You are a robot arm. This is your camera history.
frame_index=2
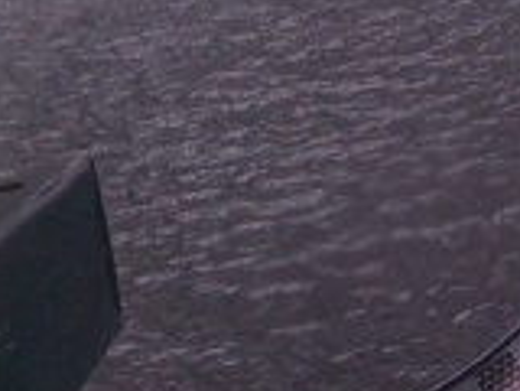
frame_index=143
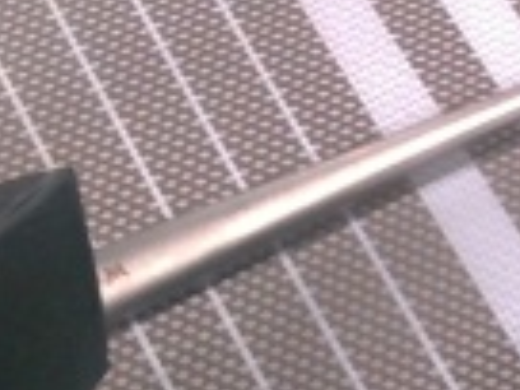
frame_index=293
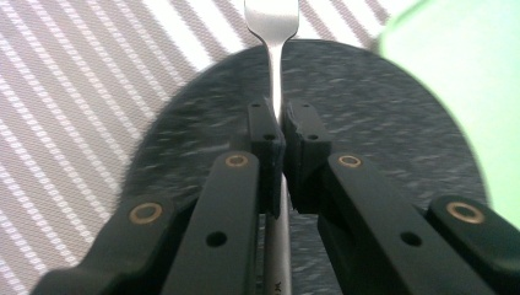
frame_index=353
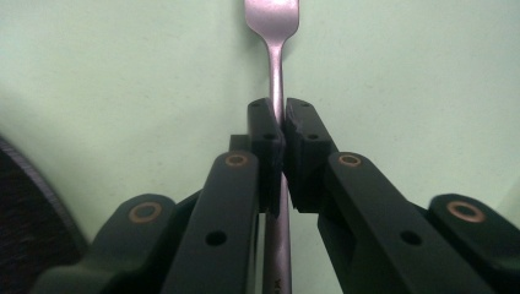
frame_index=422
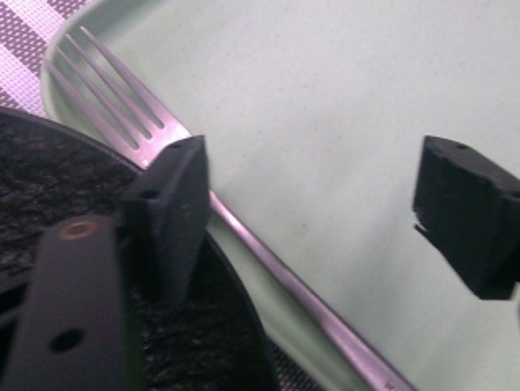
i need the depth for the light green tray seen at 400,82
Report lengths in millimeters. Approximately 149 mm.
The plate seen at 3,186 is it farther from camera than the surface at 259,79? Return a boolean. False
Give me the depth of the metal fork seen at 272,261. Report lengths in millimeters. The metal fork seen at 272,261 sits about 129 mm away.
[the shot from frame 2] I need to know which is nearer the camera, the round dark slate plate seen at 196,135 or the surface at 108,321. It looks like the surface at 108,321 is nearer.
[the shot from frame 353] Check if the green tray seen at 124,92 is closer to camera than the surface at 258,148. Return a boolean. False
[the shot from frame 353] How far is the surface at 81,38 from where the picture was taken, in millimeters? Estimated at 109 mm.
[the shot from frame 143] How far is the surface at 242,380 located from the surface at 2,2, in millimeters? Roughly 77 mm.
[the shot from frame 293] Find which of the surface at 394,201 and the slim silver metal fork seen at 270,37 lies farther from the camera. The more distant is the slim silver metal fork seen at 270,37.
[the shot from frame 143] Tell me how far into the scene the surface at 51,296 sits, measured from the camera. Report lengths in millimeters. That's 85 mm.
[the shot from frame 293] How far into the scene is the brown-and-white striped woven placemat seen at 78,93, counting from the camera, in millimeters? Roughly 144 mm.
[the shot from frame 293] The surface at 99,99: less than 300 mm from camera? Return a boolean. True
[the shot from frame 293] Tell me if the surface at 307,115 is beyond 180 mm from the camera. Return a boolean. False
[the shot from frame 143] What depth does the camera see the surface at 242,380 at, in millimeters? The depth is 129 mm.
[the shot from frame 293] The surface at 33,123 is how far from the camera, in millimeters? I'd say 138 mm.
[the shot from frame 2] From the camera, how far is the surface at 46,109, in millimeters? Around 196 mm.
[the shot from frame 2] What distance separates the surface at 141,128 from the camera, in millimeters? Its depth is about 191 mm.
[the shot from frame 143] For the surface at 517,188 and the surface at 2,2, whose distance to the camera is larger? Probably the surface at 2,2.
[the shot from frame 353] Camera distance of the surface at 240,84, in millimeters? 123 mm or so.
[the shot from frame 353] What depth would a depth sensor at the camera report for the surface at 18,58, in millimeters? Close to 104 mm.
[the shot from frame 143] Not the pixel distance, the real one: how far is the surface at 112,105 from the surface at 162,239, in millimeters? Around 25 mm.
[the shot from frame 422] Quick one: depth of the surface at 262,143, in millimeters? Estimated at 139 mm.
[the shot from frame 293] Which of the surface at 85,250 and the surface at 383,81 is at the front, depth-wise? The surface at 85,250, I think.
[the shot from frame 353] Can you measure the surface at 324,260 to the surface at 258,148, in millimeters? About 79 mm.
